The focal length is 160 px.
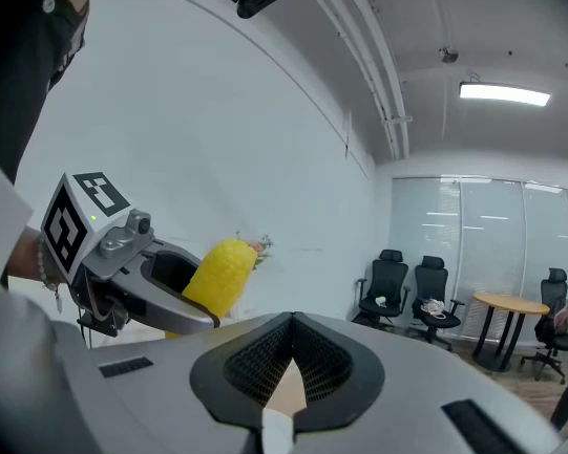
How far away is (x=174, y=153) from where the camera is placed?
1.546 ft

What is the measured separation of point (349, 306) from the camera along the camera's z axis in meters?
1.792

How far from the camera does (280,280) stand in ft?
2.874

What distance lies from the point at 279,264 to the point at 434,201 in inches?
98.66

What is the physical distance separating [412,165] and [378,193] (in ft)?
2.453

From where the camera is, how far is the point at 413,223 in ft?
6.405

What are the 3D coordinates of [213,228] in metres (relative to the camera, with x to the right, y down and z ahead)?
(-0.273, 0.003, 0.596)

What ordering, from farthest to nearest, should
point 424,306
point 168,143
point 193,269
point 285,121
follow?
point 424,306 > point 285,121 > point 168,143 > point 193,269

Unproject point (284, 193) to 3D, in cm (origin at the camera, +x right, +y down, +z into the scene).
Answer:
(-0.1, -18.5, 86.5)

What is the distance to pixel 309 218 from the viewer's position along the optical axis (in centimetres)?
104.1

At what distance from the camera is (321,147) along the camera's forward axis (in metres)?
1.119

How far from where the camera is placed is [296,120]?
2.941 ft

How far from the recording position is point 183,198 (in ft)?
1.674

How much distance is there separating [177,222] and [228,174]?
0.890 ft

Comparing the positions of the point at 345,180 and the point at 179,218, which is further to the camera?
the point at 345,180

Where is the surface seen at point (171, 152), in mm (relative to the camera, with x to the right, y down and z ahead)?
(-386, -254, 463)

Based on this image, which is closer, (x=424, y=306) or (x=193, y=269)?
(x=193, y=269)

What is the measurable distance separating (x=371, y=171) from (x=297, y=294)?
7.035ft

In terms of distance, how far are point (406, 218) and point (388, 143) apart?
1172 millimetres

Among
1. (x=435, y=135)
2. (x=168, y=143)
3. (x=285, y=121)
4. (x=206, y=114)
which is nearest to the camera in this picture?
(x=168, y=143)

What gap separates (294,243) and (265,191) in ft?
1.195

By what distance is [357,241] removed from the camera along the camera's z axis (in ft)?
5.873

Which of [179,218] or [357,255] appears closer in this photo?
[179,218]
